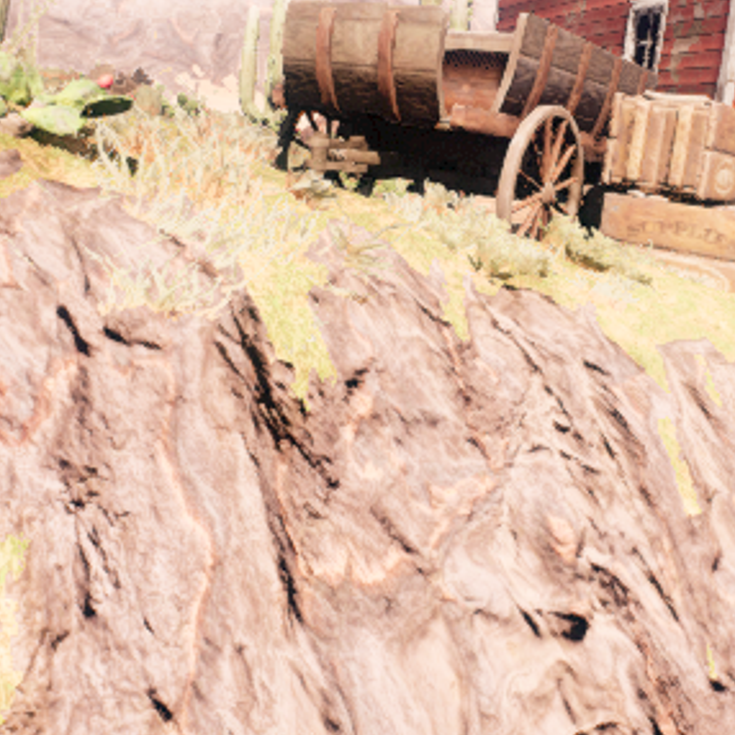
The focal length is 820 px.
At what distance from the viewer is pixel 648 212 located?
474 cm

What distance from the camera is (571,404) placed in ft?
9.00

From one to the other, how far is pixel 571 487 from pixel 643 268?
1.74m

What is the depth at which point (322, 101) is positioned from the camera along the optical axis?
16.2ft

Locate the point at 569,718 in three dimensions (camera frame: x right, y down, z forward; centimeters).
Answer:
(50, 83, 209)

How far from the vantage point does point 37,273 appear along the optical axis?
194 cm

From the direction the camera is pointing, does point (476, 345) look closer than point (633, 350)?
Yes

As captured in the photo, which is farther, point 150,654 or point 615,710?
point 615,710

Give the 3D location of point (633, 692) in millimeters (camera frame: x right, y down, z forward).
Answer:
(688, 812, 2176)

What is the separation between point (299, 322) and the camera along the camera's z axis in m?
2.27

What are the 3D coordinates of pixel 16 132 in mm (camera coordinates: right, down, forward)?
(-937, -648, 2287)

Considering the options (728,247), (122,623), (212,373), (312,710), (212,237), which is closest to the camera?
(122,623)

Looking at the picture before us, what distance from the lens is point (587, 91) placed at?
18.3ft

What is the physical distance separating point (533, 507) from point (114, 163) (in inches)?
59.4

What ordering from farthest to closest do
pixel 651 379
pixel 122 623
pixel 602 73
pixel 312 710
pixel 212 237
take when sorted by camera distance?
1. pixel 602 73
2. pixel 651 379
3. pixel 212 237
4. pixel 312 710
5. pixel 122 623

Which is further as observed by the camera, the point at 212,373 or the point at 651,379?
the point at 651,379

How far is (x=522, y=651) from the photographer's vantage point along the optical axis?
2.17 meters

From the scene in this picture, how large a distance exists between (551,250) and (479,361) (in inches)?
50.6

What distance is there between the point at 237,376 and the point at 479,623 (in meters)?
0.87

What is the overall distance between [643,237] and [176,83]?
2925 centimetres

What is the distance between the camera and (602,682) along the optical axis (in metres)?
2.16

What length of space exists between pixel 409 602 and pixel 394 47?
11.0ft

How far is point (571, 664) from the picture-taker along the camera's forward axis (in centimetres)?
217
